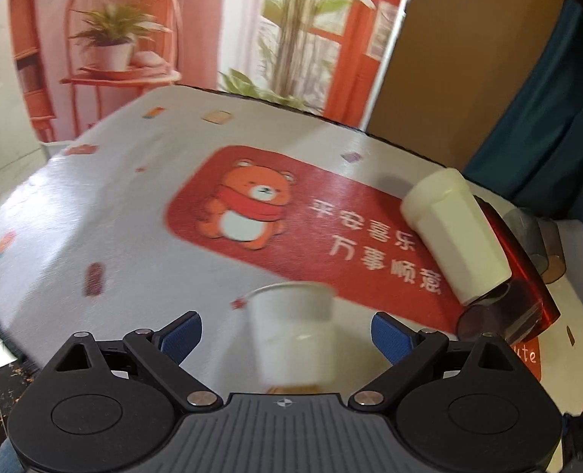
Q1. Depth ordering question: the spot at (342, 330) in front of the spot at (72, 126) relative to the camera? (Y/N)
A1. Y

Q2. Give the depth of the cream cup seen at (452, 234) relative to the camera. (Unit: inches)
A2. 9.9in

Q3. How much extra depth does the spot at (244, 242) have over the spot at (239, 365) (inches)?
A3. 2.9in

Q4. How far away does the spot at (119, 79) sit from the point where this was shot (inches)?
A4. 23.6in

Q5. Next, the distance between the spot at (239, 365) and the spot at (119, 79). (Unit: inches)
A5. 31.9in

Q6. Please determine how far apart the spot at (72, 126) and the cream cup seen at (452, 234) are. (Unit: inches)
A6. 43.9in

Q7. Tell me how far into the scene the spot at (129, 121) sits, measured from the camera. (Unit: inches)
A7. 14.9in

